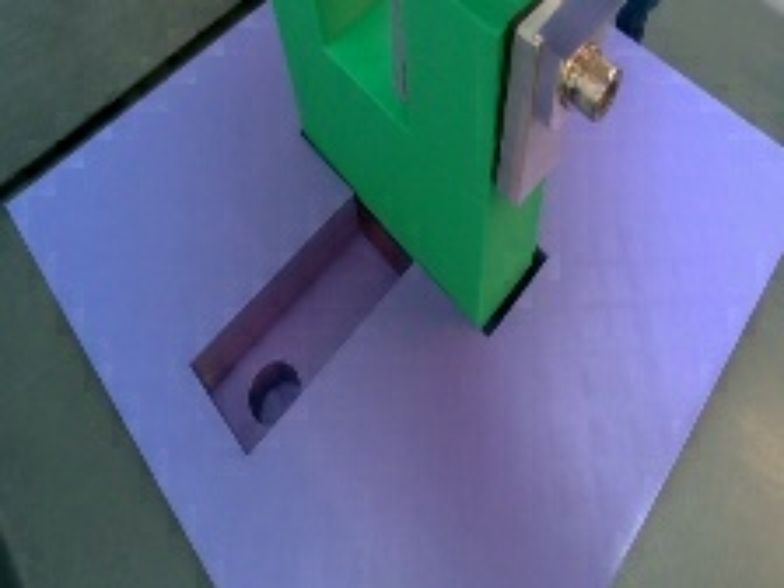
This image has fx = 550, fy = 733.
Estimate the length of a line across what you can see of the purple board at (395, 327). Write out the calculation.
Real size: about 24.2 cm
Edges: (72, 158), (670, 471)
Apparent size = sqrt((670 - 72)^2 + (471 - 158)^2) = 675 px
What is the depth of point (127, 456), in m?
0.226
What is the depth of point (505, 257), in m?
0.175
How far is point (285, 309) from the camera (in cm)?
21.3
